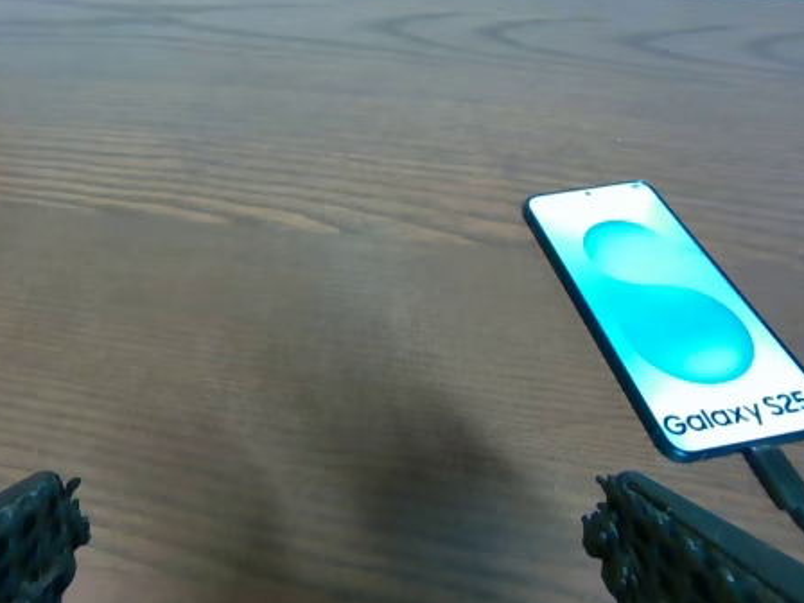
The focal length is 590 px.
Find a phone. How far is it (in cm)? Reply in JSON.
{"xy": [725, 397], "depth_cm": 23.6}
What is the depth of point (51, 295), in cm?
28.8
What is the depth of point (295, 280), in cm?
29.2
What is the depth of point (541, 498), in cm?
21.8
